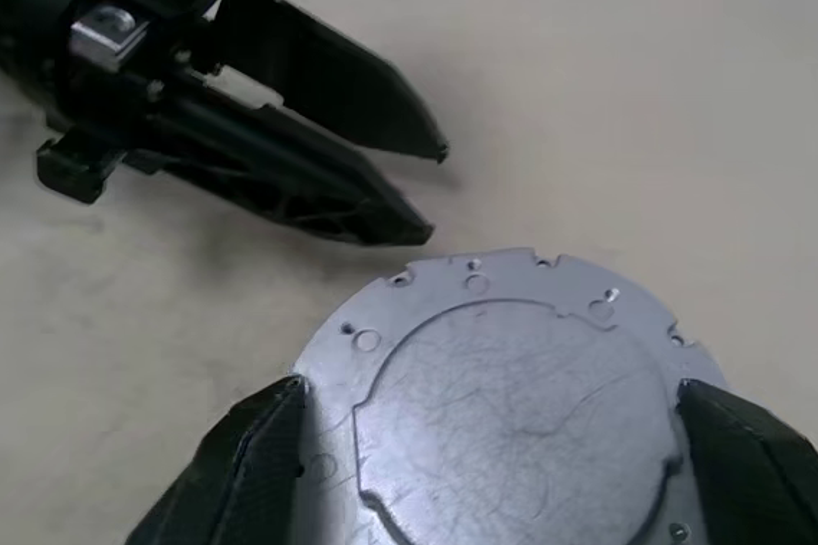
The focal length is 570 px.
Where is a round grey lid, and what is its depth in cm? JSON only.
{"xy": [499, 504], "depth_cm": 9.1}
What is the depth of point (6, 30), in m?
0.113
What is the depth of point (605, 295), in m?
0.111
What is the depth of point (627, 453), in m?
0.095
